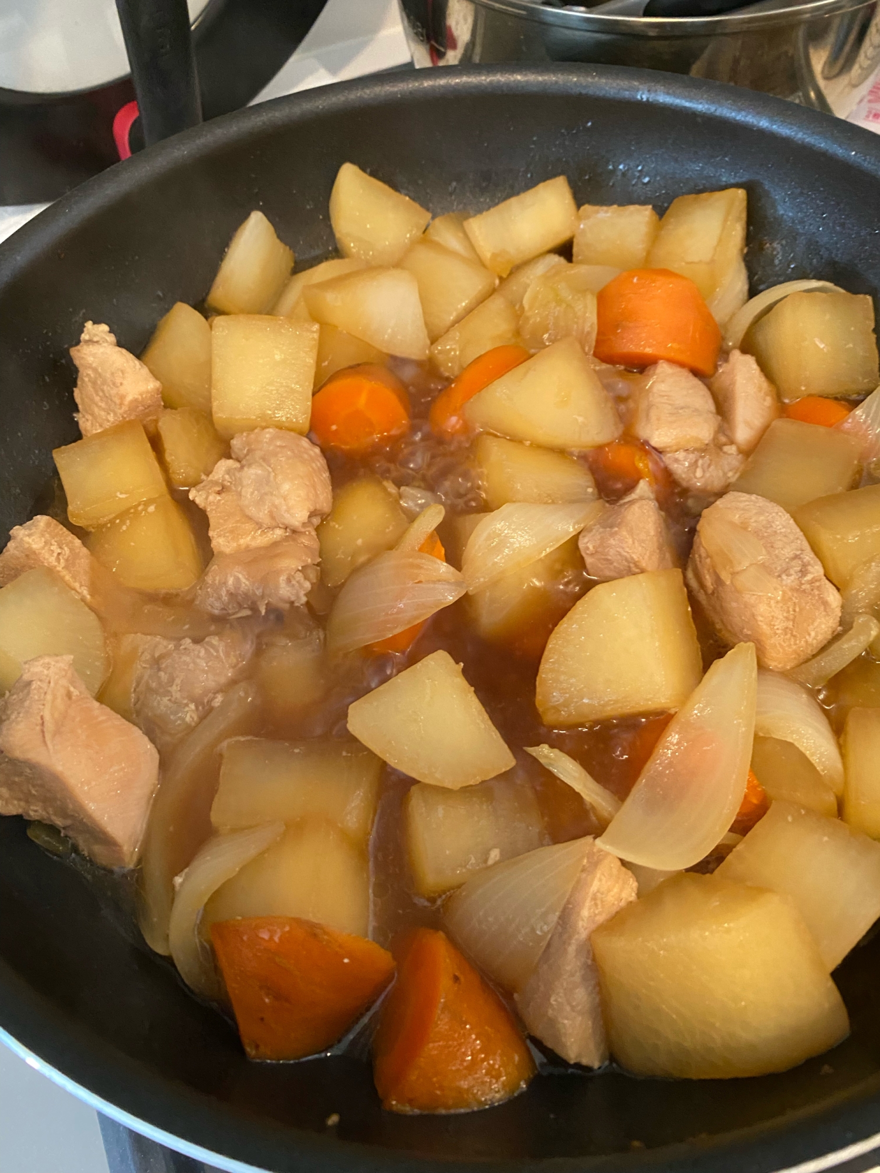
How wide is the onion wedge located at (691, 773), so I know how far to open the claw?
roughly 20 millimeters
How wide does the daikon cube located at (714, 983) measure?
roughly 35 millimeters
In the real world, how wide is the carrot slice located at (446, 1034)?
roughly 26 millimeters
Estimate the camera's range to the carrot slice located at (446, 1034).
roughly 206 millimeters
